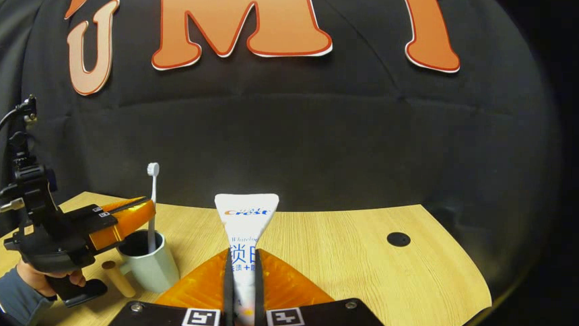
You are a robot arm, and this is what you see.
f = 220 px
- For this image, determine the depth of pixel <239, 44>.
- About 0.338 m from the camera.
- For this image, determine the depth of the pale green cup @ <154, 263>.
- About 0.212 m from the camera.
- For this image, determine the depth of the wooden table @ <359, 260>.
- About 0.336 m from the camera.
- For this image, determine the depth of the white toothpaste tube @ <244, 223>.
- About 0.153 m from the camera.
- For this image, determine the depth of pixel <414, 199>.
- About 0.477 m from the camera.
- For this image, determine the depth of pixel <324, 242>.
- About 0.391 m from the camera.
